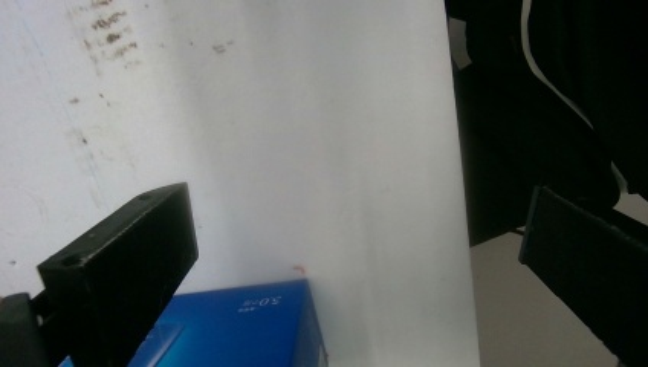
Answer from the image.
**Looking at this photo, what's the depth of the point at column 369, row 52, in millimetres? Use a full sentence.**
Relative to the camera, the point at column 369, row 52 sits at a depth of 240mm.

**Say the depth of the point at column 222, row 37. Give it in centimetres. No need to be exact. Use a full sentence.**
The point at column 222, row 37 is at a depth of 24cm.

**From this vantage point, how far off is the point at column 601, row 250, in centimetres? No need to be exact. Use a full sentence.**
In this image, the depth of the point at column 601, row 250 is roughly 7cm.

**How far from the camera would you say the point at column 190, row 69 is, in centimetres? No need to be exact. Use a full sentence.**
Looking through the camera, the point at column 190, row 69 is about 25cm away.

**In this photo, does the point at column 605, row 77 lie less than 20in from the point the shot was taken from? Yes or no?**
Yes.

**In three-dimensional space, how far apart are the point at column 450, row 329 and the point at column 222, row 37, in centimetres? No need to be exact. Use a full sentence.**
The real-world distance between the point at column 450, row 329 and the point at column 222, row 37 is approximately 31cm.

